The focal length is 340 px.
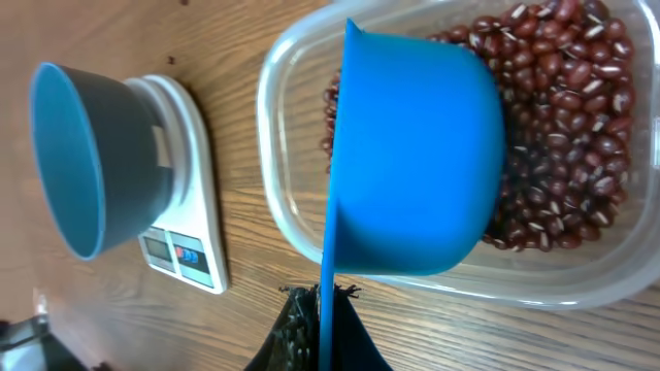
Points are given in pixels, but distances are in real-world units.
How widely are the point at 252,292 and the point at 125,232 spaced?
123mm

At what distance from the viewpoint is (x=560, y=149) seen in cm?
12.2

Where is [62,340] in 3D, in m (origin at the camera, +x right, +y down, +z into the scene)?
(-0.671, 0.398, 0.840)

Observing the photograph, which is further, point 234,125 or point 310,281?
point 234,125

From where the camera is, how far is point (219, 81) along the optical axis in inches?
11.77

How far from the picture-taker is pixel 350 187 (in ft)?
0.32

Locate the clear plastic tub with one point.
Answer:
[278,206]

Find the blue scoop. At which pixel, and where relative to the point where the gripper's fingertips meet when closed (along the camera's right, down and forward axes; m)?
[414, 155], offset (0.026, -0.043, 0.003)

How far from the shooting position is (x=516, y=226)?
0.13m

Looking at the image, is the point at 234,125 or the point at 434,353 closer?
the point at 434,353

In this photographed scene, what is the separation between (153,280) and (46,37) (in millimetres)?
459

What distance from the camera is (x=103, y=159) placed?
0.23 m

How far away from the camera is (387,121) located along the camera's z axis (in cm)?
9.9

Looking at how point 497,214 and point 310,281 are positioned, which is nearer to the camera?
point 497,214

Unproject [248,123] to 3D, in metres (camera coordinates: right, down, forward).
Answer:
(-0.067, -0.052, 0.285)

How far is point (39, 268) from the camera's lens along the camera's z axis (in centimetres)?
86.5

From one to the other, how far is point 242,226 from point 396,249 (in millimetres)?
233

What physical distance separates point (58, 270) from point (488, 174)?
0.95 meters

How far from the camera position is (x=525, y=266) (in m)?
0.17
